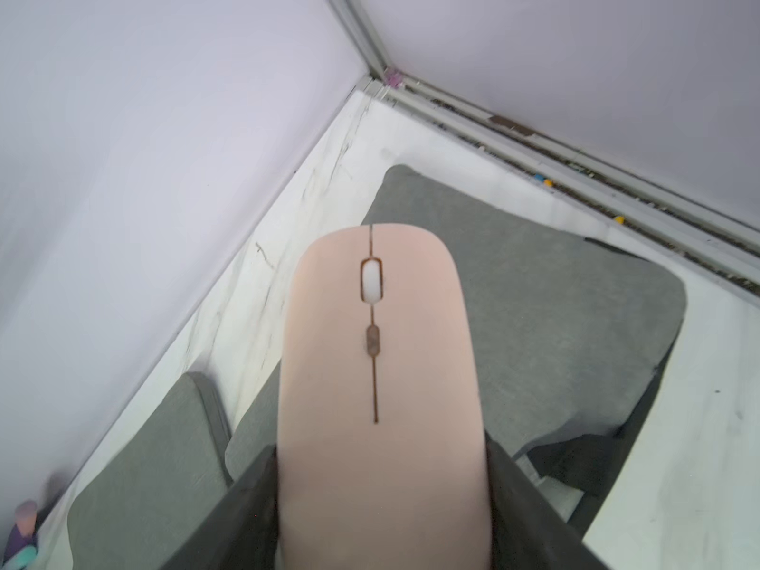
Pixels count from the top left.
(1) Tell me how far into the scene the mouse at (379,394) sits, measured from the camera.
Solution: Approximately 83 mm.
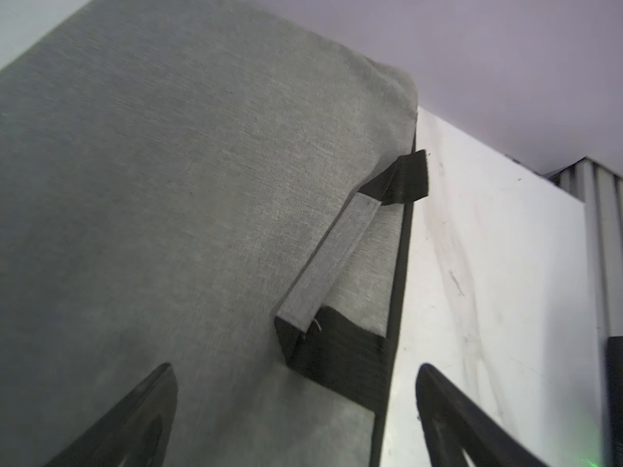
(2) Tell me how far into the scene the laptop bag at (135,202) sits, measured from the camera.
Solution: Approximately 150 mm.
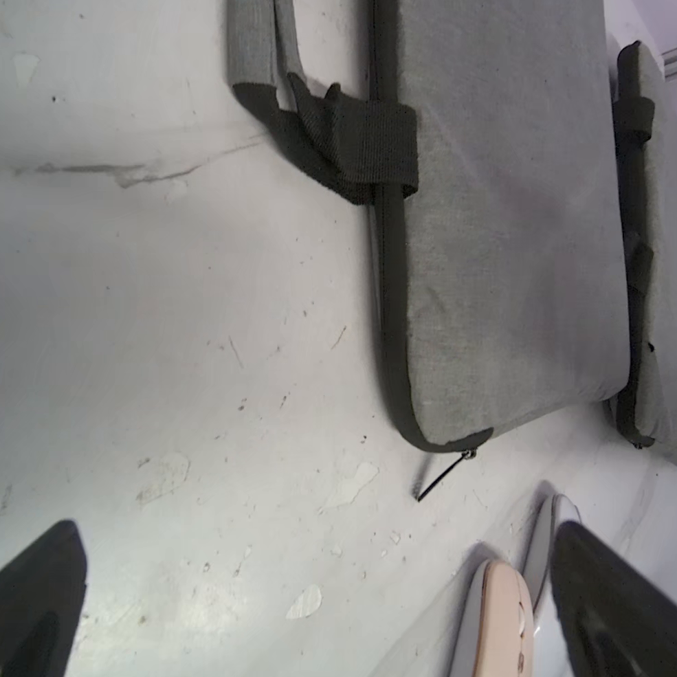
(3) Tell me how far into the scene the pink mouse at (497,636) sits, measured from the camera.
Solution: Approximately 245 mm.
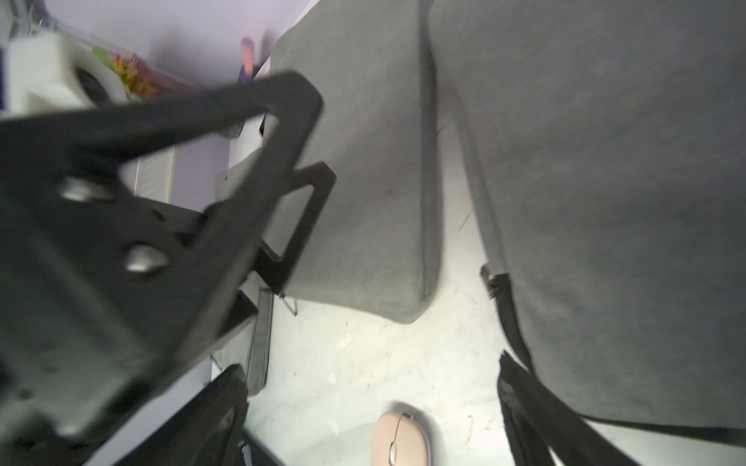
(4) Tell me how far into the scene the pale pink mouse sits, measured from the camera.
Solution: Approximately 221 mm.
